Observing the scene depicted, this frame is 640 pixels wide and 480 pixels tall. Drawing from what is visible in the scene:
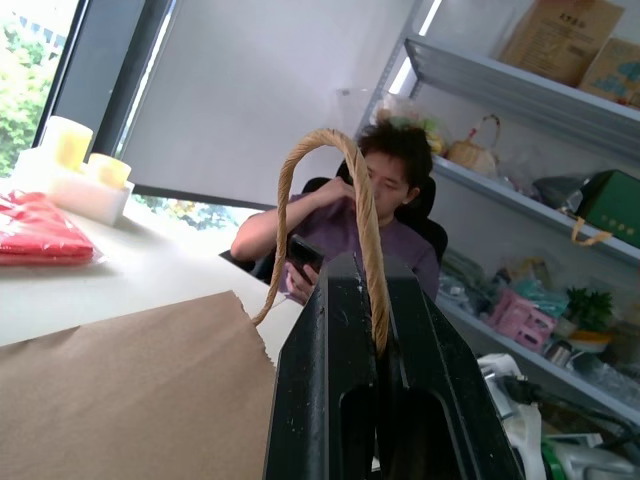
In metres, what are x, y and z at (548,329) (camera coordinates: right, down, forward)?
(0.805, 0.316, 1.371)

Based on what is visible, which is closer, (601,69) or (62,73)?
(62,73)

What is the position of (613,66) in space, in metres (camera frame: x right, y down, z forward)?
(0.938, -0.559, 1.238)

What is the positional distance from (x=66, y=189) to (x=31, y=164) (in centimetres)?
6.0

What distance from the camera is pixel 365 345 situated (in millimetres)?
60

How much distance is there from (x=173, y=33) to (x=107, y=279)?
2.320ft

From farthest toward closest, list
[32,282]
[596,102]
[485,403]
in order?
[596,102], [32,282], [485,403]

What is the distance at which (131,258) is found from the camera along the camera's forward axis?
21.95 inches

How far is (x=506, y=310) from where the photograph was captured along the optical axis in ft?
4.699

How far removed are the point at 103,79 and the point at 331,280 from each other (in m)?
1.041

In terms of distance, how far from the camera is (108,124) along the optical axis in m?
0.916

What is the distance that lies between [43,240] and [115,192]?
198mm

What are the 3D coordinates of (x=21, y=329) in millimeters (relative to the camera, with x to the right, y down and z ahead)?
(-248, 74, 319)

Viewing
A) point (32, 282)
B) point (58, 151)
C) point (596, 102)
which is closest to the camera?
point (32, 282)

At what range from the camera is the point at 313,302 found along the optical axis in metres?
0.073

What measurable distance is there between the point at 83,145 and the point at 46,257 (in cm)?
26.0

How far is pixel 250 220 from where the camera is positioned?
1067mm

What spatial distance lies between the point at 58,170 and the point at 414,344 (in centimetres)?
65.6

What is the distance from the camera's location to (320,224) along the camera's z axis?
1.073 meters

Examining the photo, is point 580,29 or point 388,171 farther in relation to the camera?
point 580,29

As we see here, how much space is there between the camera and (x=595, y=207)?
1.236 metres

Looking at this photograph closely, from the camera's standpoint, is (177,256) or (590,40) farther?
(590,40)

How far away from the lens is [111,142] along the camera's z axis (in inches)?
36.20
